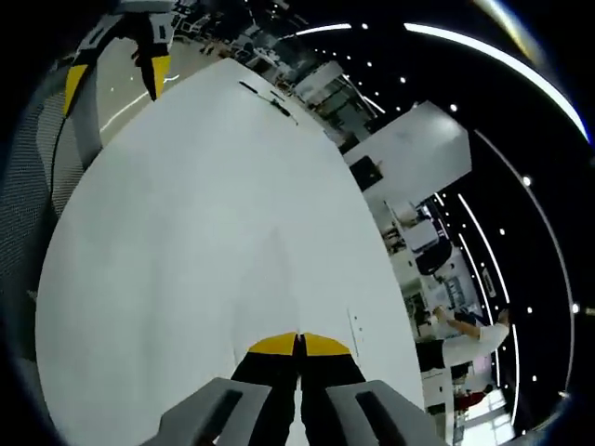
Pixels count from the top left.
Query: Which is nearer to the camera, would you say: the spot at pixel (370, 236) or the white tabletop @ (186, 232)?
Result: white tabletop @ (186, 232)
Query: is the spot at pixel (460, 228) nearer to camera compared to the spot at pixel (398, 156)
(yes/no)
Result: No
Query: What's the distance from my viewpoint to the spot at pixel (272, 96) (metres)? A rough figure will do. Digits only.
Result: 1.0
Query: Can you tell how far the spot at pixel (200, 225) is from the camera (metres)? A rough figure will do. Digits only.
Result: 0.3
